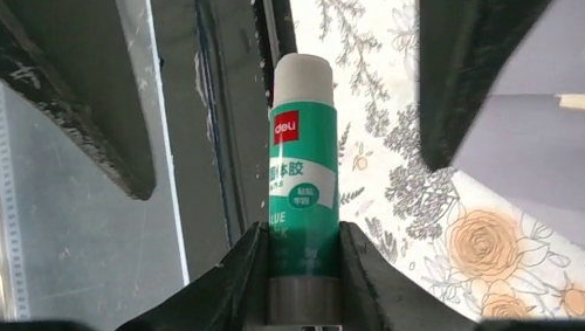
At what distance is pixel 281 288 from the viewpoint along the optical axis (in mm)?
128

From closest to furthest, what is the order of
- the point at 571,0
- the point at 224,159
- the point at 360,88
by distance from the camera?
1. the point at 571,0
2. the point at 360,88
3. the point at 224,159

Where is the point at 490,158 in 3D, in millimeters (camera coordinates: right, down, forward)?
(109, -4, 274)

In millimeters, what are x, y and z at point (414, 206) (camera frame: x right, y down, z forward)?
(74, 25, 305)

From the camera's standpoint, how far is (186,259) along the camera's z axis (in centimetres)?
44.4

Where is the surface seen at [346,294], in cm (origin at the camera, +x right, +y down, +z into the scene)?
(1.4, 3.2, 12.5)

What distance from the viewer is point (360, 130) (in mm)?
328

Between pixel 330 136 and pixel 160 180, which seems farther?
pixel 160 180

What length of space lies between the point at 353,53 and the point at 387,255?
0.132 m

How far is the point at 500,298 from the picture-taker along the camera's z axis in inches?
10.79

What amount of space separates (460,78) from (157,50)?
15.74 inches

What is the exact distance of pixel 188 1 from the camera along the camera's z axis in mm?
427

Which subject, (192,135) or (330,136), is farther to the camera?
(192,135)

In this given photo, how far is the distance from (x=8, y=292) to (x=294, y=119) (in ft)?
2.312

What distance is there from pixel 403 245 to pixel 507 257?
0.063m

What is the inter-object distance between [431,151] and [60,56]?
8.3cm

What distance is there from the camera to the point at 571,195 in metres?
0.249

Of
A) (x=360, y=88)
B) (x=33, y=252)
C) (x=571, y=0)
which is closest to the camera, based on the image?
(x=571, y=0)

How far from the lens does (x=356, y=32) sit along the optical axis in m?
0.328

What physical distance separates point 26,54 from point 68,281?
56.4 cm

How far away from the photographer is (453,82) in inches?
3.95

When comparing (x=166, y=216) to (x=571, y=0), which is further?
(x=166, y=216)

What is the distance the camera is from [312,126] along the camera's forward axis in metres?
0.141
